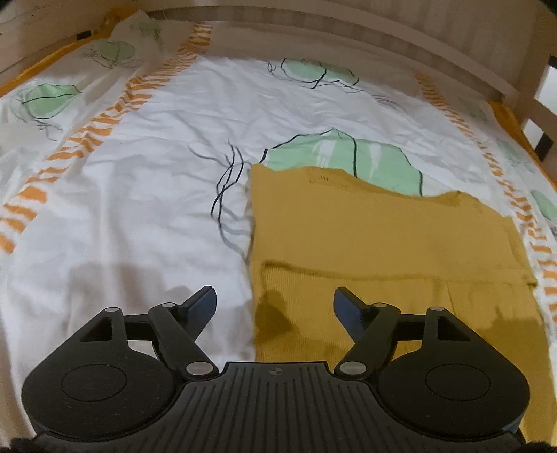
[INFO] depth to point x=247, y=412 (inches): 1.8
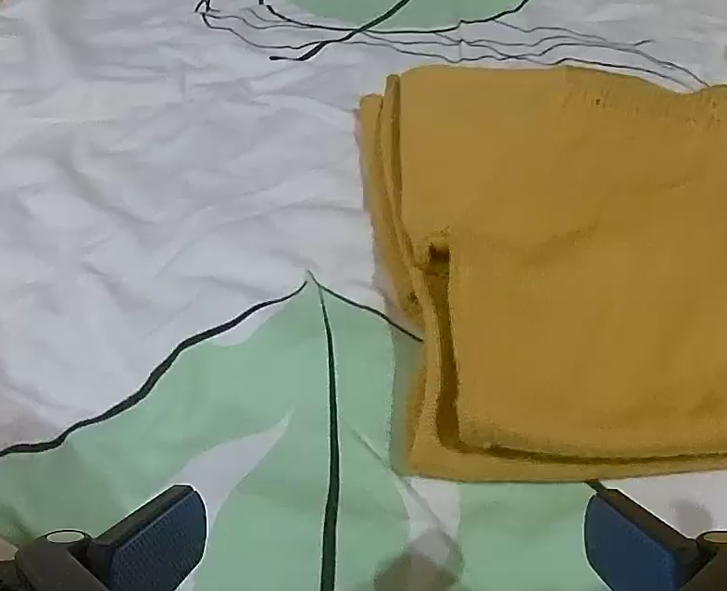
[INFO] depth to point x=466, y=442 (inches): 7.0
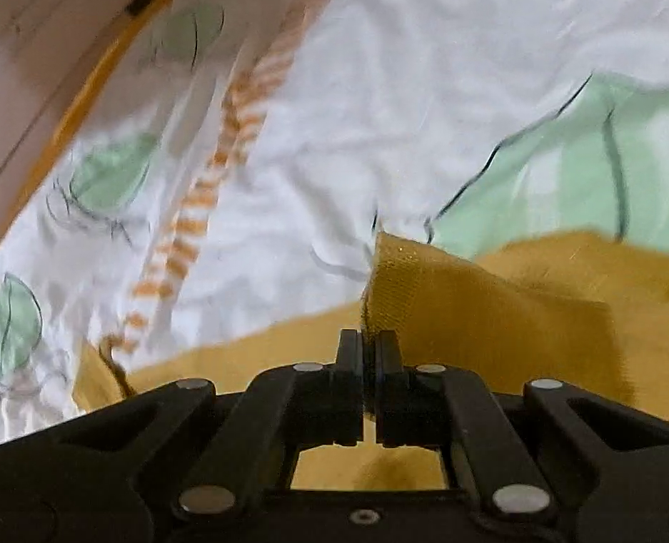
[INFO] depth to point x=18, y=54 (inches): 30.5
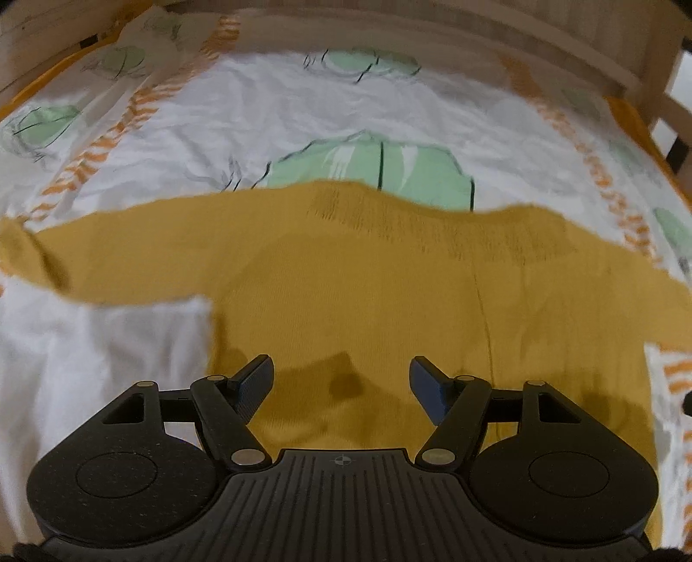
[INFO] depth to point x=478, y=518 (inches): 1.7
